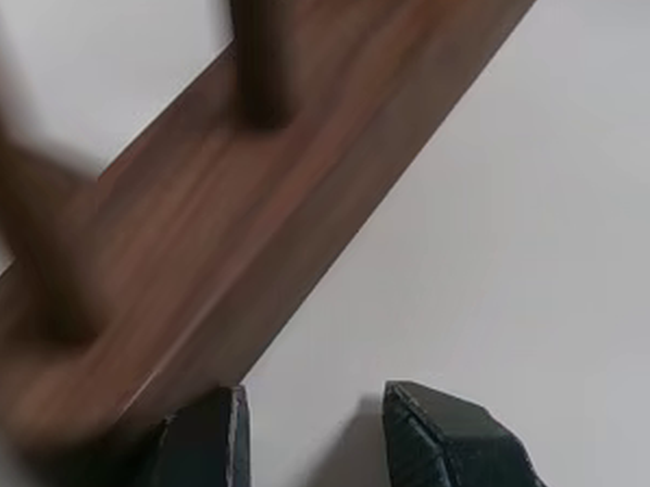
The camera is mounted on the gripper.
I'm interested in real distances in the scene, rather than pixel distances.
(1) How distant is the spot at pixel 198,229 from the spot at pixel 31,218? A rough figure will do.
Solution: 1 inch
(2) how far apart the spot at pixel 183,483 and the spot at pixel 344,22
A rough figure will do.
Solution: 3 inches
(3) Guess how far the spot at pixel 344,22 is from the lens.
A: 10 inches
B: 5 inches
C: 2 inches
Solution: B
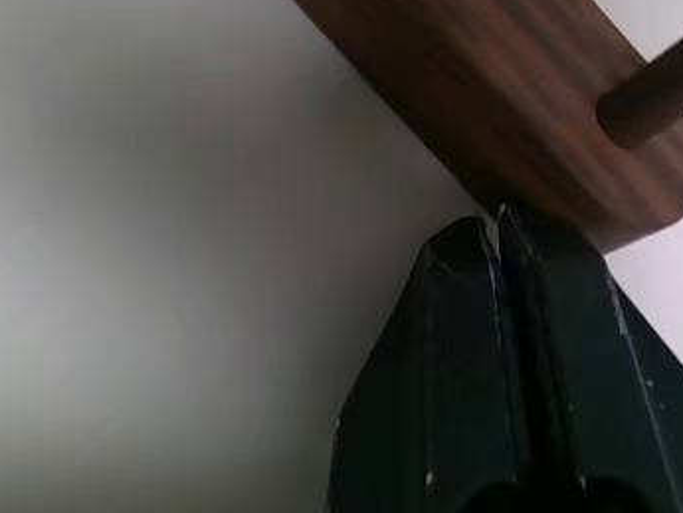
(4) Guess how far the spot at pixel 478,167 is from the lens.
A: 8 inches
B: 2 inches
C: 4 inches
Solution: C
